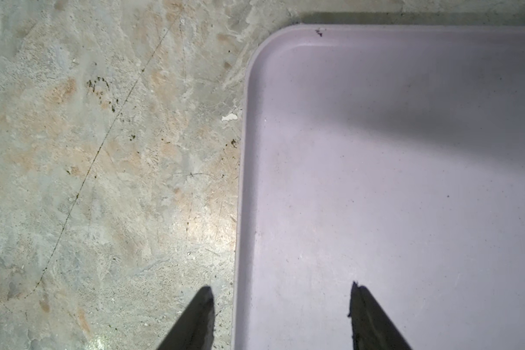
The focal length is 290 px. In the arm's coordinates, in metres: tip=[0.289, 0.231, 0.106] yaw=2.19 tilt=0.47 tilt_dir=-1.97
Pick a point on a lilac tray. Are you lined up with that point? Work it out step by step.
Lilac tray: pixel (484, 195)
Spot straight below the gripper: (315, 207)
Error right in the picture ≈ 0.094 m
Error up in the picture ≈ 0.014 m
Picture right, in the arm's axes = (cos(yaw), sin(yaw)) = (cos(2.19), sin(2.19)) = (-0.580, 0.814)
Picture up, in the arm's axes = (-sin(yaw), cos(yaw)) = (-0.814, -0.580)
Move = error right × picture right + error up × picture up = 0.094 × (-0.580, 0.814) + 0.014 × (-0.814, -0.580) = (-0.066, 0.068) m
Target = tip + move = (0.289, 0.231) + (-0.066, 0.068) = (0.223, 0.299) m
Distance to move = √((-0.066)² + 0.068²) = 0.095 m
Lined up (within 0.02 m)? 0.095 ≥ 0.02, so no
